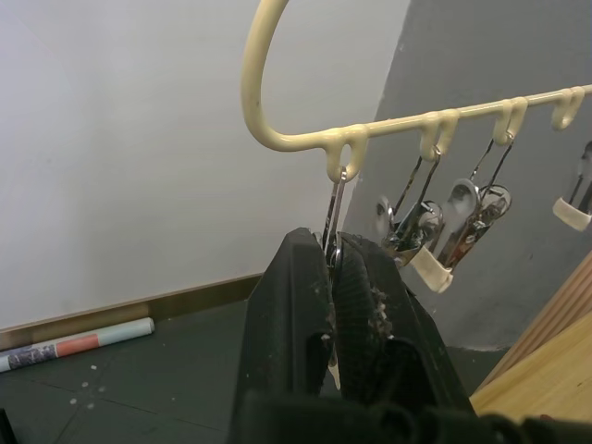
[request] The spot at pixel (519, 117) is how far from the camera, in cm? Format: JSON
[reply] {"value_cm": 15.1}
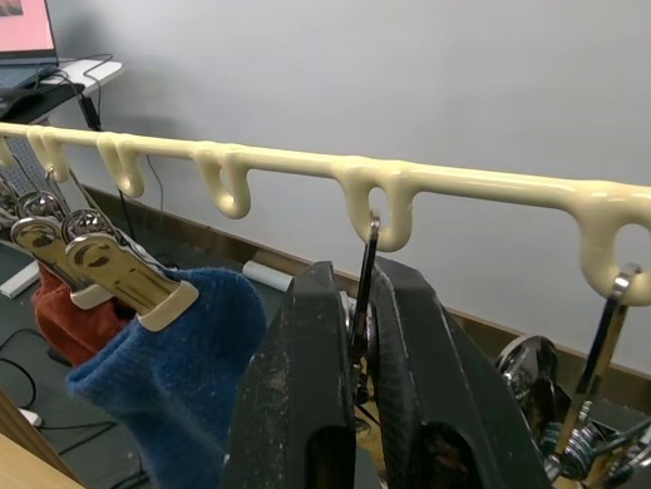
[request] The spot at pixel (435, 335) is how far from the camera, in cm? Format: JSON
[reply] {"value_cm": 7.3}
